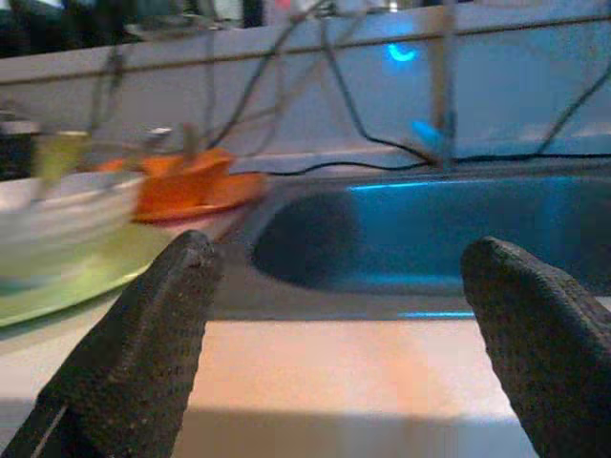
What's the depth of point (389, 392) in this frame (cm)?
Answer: 15.3 cm or so.
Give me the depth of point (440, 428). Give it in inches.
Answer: Depth: 5.6 in.
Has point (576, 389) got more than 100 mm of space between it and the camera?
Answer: no
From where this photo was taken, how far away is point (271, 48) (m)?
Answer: 0.579 m.
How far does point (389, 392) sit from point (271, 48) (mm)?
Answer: ~552 mm
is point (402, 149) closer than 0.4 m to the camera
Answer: no
